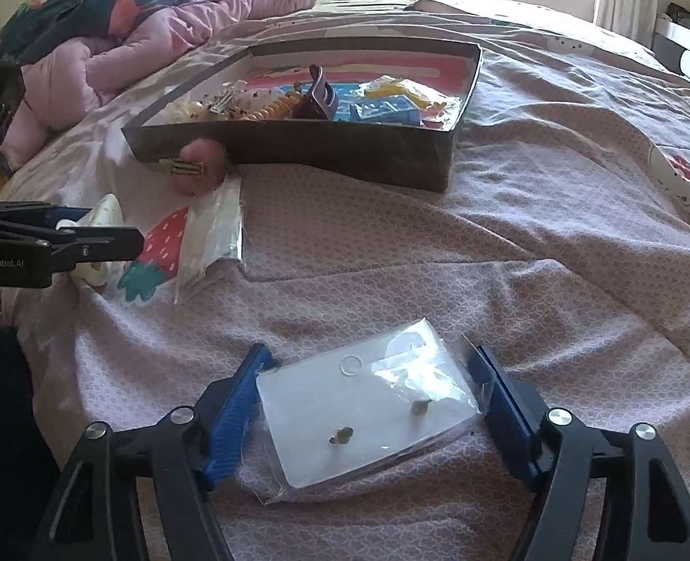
[request] which one is more distant point x=270, y=221 or point x=146, y=67
[reply] Point x=146, y=67.
[request] From where this photo was taken, how far away is point x=546, y=387? (Unit: m)
[reply] Its depth is about 0.096m.
[request] How far do you reckon point x=545, y=385 is from point x=270, y=221? (Unit: m)
[reply] My estimate is 0.151m.
